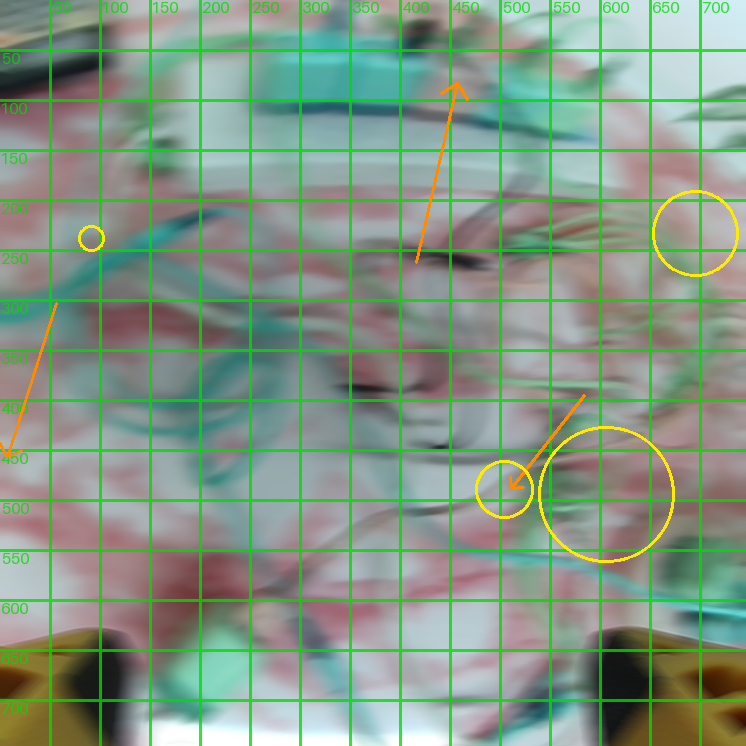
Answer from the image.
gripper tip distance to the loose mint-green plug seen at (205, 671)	116 millimetres
